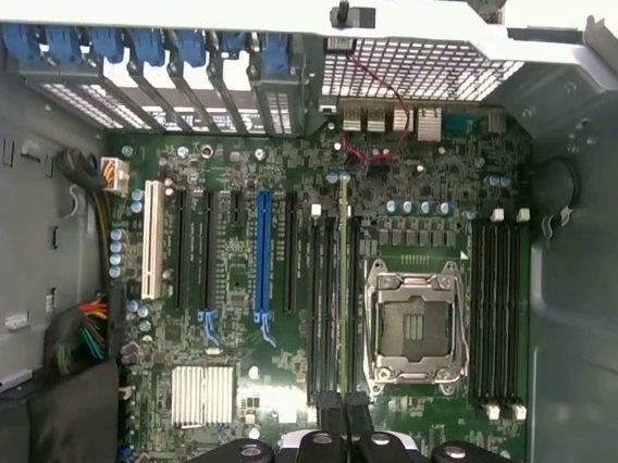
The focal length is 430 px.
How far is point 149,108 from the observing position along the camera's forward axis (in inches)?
10.88

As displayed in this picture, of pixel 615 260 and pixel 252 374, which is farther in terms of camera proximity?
pixel 252 374

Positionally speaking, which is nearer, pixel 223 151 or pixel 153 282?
pixel 153 282

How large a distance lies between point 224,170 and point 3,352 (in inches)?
7.15

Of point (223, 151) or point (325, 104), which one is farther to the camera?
point (223, 151)

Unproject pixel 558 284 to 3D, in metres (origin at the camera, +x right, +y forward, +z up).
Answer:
(0.180, 0.301, -0.038)

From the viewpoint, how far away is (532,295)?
329mm

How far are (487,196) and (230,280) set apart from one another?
0.693 ft

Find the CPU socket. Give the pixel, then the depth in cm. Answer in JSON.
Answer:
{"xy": [412, 326], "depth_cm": 32.4}

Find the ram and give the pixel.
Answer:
(344,295)

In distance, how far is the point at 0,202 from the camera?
22.2 centimetres

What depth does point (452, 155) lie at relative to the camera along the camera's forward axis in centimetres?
33.5

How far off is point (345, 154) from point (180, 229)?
13.8 centimetres

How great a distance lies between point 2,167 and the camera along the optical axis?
0.224 meters

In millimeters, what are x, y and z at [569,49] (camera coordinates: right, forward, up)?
(124, 200, 86)

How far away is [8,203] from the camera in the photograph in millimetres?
228

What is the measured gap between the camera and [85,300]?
0.304m

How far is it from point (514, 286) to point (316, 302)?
15.5 cm

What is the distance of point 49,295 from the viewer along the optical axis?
0.265 m
